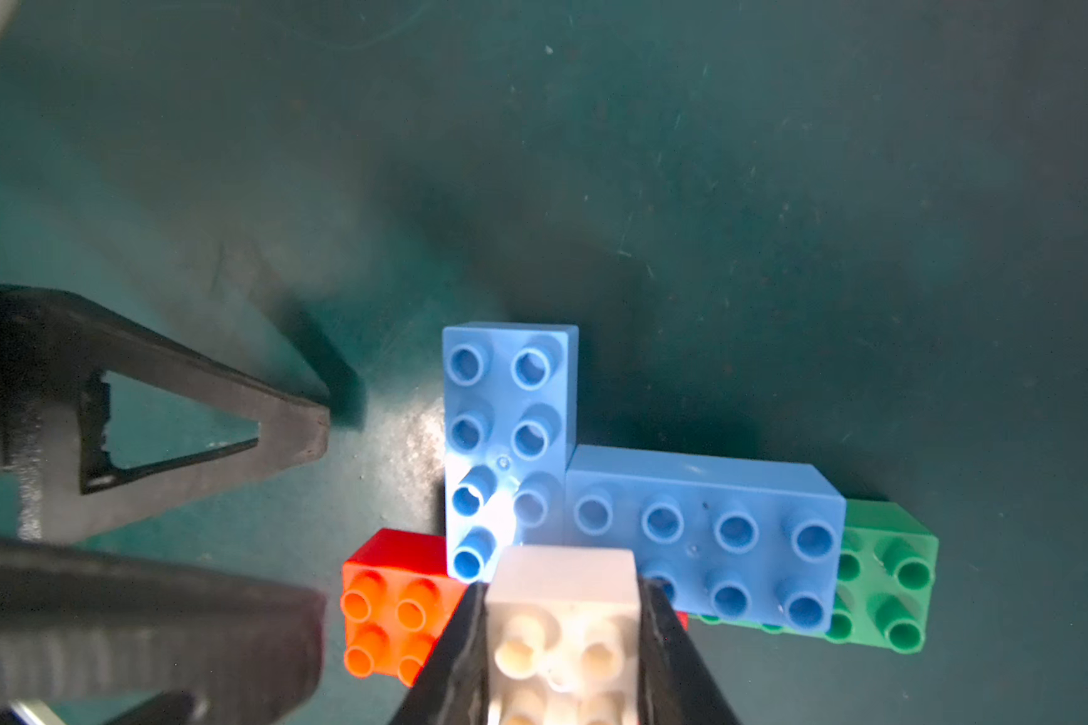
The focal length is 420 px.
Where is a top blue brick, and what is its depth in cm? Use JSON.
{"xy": [510, 366], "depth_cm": 10.7}
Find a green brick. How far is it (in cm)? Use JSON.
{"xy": [890, 549], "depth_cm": 10.8}
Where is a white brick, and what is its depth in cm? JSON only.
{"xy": [564, 606], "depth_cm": 7.8}
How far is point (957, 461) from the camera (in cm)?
12.9
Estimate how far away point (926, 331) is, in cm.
12.6
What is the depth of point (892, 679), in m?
0.141
